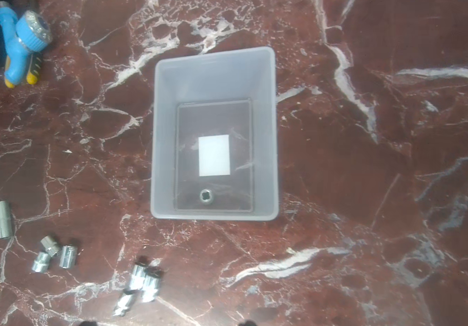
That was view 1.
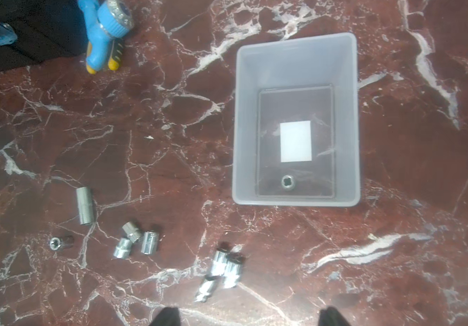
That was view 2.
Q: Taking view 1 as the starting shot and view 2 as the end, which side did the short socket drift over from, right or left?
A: Left.
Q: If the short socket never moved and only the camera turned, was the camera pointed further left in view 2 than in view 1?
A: Yes.
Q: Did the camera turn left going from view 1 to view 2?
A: Yes.
